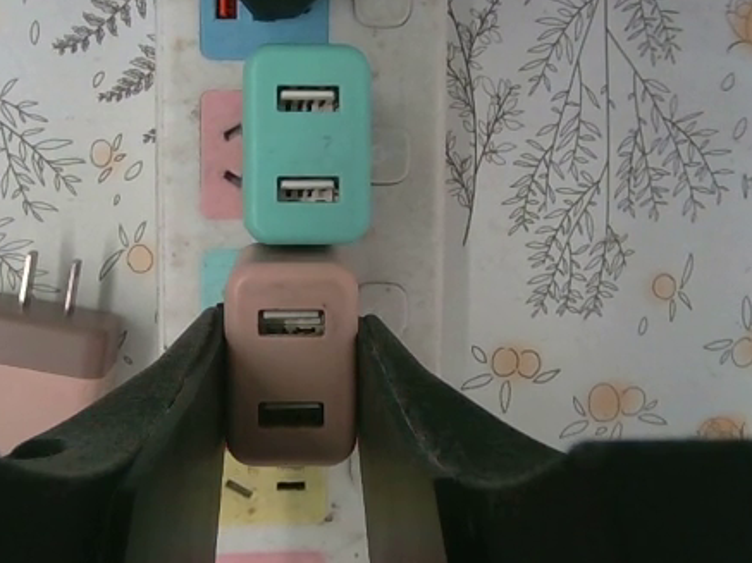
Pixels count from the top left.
Teleop here, how wide is the teal USB plug at (307, 92) so I can set the jaws?
A: 2.5 centimeters B: 1.4 centimeters C: 4.3 centimeters D: 7.4 centimeters

A

How much length does the teal USB plug at (307, 92) have?
A: 2.6 centimeters B: 7.9 centimeters C: 5.5 centimeters D: 3.8 centimeters

D

Please identify which of the teal USB plug at (307, 92) and the brown plug at (31, 362) is nearest the camera.
A: the teal USB plug B: the brown plug

A

